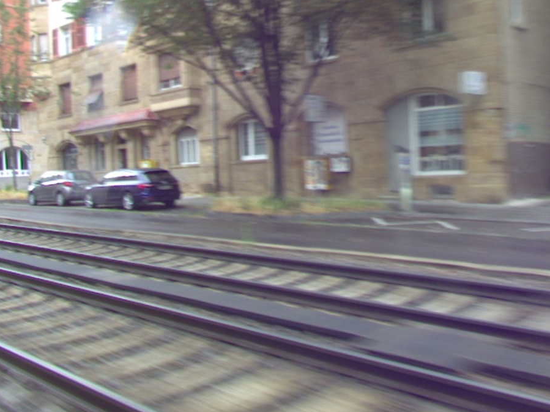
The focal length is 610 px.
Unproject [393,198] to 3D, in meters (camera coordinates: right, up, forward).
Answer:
(3.81, 0.21, 19.28)

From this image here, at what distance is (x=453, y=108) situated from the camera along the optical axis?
17487 mm

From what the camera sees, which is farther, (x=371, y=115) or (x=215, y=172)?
(x=215, y=172)

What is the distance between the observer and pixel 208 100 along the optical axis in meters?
25.7

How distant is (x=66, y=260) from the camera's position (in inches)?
434

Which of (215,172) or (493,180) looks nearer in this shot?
(493,180)

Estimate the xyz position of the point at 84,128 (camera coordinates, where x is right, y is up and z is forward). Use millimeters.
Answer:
(-9915, 4003, 33057)

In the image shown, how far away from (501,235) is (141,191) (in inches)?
517

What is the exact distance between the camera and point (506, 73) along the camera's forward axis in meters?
16.6

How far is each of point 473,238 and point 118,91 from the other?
920 inches

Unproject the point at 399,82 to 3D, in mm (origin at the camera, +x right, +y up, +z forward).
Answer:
(3902, 3755, 18567)

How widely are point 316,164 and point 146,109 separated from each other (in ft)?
37.9

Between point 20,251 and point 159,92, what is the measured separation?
16116mm

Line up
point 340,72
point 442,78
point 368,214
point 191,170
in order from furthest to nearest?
point 191,170, point 340,72, point 442,78, point 368,214

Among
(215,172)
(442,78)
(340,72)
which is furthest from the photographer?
(215,172)

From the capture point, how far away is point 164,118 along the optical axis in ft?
90.8

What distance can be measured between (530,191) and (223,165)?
12436 mm

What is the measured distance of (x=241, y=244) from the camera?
1133 centimetres

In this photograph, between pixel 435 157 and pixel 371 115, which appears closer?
pixel 435 157

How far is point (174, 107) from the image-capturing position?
26.6 meters

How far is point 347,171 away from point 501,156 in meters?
5.51

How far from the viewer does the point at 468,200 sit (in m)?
17.0

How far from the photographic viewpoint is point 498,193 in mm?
16347
